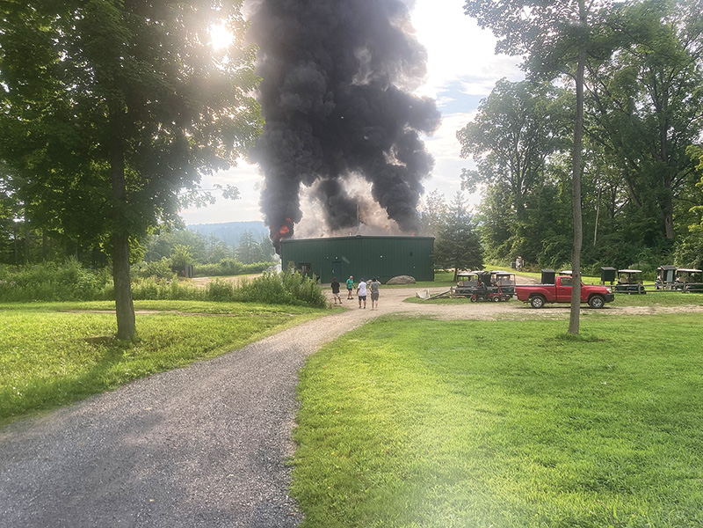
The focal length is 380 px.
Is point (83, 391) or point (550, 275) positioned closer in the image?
point (83, 391)

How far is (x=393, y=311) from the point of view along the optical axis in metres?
16.9

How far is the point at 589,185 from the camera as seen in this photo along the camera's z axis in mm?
47188

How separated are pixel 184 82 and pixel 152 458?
28.2 feet

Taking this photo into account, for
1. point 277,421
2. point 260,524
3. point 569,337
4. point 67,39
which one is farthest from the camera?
point 569,337

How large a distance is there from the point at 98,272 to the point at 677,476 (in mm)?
28116

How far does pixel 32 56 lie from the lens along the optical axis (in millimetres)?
7875

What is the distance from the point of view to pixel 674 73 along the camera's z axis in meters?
33.2

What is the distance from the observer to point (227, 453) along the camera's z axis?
429 centimetres

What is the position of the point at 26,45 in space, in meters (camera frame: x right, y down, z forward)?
(-6.45, -4.34, 7.62)

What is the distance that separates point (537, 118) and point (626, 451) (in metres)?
49.1

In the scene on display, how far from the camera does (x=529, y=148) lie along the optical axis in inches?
1874

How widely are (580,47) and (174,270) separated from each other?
45.6 metres

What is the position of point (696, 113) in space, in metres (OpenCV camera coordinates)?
(31.11, -13.59, 34.59)

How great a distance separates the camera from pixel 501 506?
3.04 metres

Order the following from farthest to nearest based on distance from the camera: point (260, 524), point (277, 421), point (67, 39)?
point (67, 39), point (277, 421), point (260, 524)

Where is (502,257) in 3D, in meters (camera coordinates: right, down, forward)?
(20.51, -0.90, 52.19)

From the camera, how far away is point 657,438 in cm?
414

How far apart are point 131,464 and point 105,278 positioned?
22.3 metres

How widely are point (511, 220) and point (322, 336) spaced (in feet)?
147

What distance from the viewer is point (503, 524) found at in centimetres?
284

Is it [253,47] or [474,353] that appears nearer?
[474,353]

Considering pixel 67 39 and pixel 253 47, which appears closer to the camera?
pixel 67 39
